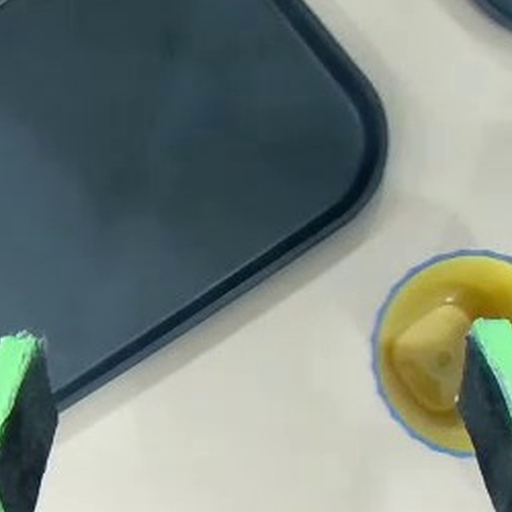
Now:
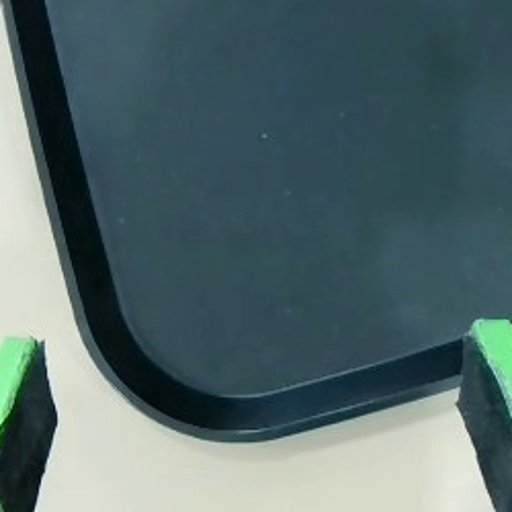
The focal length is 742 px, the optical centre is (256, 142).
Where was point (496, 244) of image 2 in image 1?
[103, 303]
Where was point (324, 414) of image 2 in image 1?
hidden
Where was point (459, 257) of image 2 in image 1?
[83, 317]
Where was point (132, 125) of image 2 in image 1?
out of view
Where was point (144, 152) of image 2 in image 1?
out of view
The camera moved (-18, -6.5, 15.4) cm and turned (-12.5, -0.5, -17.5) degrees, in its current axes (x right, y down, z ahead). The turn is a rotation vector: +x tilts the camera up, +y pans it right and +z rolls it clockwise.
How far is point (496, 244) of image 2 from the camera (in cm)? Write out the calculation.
Same point in image 1: (103, 303)
Lens distortion: too large to triangulate
Depth by eye ≈ 26.0 cm
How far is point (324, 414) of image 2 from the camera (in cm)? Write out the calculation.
Same point in image 1: hidden, so can't triangulate
Depth by eye ≈ 24.7 cm
